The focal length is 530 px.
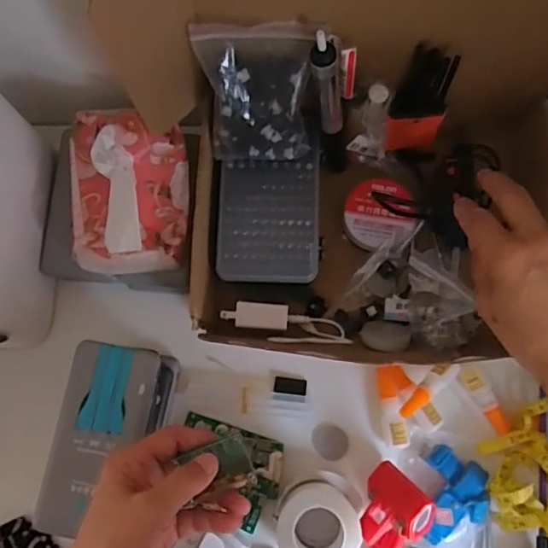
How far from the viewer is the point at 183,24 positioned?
371 millimetres

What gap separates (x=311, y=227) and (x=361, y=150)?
0.087 meters

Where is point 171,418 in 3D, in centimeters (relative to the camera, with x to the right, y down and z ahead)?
(-9.4, 13.3, 48.5)

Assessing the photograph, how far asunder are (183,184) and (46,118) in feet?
0.529

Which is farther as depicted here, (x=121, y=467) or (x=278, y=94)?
(x=278, y=94)

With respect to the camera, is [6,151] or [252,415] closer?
[6,151]

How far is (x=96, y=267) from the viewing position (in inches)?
18.06

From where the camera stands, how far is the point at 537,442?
44.7 centimetres

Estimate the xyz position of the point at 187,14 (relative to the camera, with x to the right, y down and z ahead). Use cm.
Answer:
(-6.1, -18.1, 36.9)

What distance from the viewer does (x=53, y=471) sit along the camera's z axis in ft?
1.303

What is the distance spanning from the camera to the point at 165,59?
38.4 cm

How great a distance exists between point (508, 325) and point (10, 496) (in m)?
0.467

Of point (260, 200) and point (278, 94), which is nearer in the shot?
point (278, 94)

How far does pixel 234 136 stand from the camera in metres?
0.441

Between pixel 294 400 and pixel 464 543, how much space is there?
184mm

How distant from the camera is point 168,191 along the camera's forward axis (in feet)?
1.519

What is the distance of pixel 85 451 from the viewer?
40.0 centimetres

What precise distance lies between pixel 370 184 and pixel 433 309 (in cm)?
13.0

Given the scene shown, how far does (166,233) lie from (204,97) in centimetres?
12.1

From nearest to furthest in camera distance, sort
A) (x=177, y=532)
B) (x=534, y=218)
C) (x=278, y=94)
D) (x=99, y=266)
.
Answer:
(x=534, y=218) < (x=177, y=532) < (x=278, y=94) < (x=99, y=266)

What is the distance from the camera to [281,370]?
497 millimetres

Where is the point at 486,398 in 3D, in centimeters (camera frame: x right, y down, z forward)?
(19.1, 11.1, 47.3)

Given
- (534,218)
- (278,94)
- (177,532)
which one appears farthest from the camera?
(278,94)
